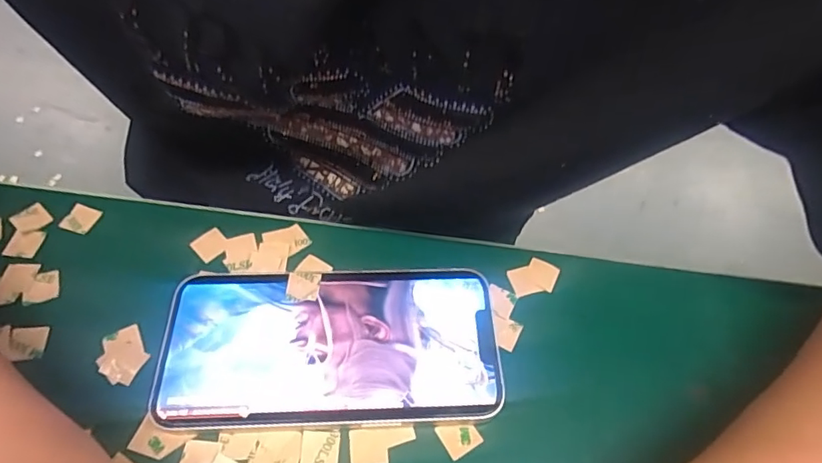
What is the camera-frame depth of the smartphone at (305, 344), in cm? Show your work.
Opposite edges: (159, 357), (498, 348)
Physical size across the line of sight ≈ 15.1 cm
Apparent size = √((498 - 159)² + (357 - 348)²) = 339 px
Focal length ≈ 520 px
Distance = focal length · physical size / apparent size = 520 · 15.1 / 339 = 23.2 cm
